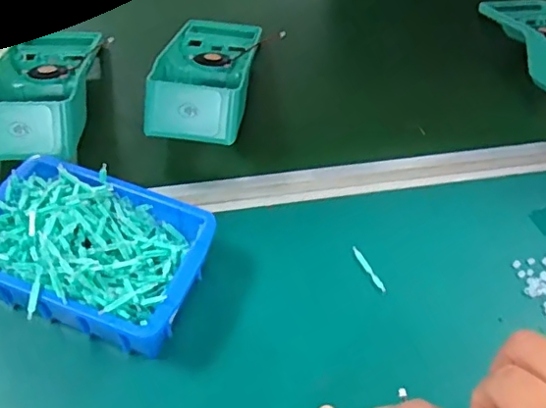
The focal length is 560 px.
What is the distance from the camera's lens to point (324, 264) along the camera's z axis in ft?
1.35

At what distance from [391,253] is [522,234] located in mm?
110

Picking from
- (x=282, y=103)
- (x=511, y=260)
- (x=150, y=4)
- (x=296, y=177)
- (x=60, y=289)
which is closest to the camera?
(x=60, y=289)

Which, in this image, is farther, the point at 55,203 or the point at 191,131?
the point at 191,131

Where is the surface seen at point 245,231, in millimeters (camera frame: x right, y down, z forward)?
(-21, 21, 427)

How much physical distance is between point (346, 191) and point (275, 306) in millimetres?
122

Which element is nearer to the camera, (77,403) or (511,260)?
(77,403)

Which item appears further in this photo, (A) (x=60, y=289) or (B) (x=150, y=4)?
(B) (x=150, y=4)

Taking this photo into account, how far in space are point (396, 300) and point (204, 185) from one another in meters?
0.18

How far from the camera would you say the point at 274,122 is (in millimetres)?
518

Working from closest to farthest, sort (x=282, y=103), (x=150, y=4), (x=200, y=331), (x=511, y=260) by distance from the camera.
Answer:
(x=200, y=331) → (x=511, y=260) → (x=282, y=103) → (x=150, y=4)

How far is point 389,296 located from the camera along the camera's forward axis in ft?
1.32

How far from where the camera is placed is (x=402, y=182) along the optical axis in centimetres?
46.6

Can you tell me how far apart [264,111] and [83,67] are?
0.16 m

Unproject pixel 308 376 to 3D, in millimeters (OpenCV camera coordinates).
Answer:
(23, 112, 363)

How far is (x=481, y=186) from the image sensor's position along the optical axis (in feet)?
1.54

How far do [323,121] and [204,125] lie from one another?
0.405 ft

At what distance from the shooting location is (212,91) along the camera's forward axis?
0.46m

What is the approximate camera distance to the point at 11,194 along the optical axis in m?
0.36

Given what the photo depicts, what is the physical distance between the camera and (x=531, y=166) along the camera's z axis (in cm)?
49.4

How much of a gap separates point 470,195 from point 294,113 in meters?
0.18

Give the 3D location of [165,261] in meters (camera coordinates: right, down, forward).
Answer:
(-0.068, 0.037, 0.357)

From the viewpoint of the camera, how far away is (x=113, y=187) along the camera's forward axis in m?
0.37
